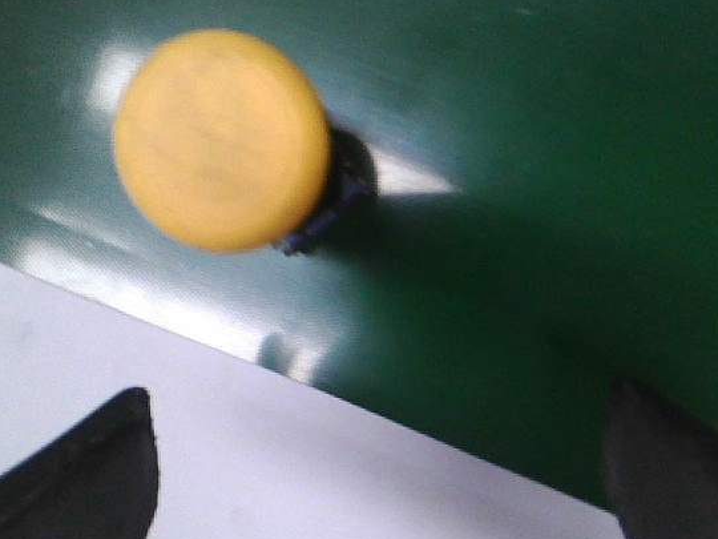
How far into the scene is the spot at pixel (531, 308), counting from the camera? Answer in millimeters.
Around 185 millimeters.
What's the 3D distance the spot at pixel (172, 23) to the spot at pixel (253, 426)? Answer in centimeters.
Around 15.6 centimeters, point to point.
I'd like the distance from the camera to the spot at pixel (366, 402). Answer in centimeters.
I'd say 19.1 centimeters.
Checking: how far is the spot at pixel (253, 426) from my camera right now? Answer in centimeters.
The spot at pixel (253, 426) sits about 26.8 centimeters away.
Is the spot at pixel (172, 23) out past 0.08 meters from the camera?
Yes.
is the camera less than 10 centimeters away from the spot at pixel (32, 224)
No.
